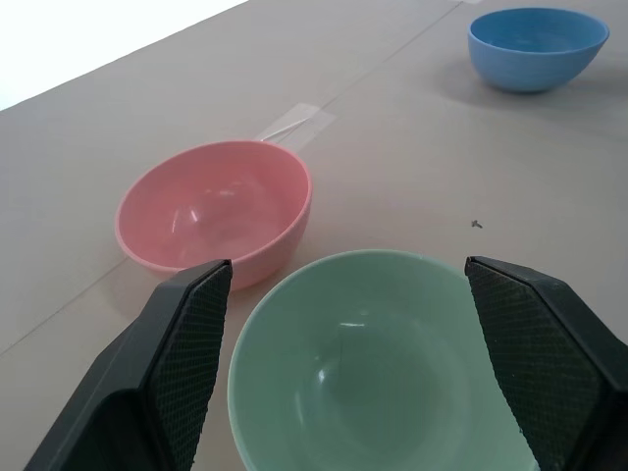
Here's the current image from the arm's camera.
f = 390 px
the surface at column 497, row 290 z-depth - 0.087m
camera-to-surface at column 185, row 306 distance - 0.072m
depth excess of the surface at column 350, row 141 over the surface at column 311, row 187 - 0.131m
which nearer the surface at column 251, row 149 or the surface at column 533, row 291 - the surface at column 533, row 291
the surface at column 152, row 318 depth - 0.068m
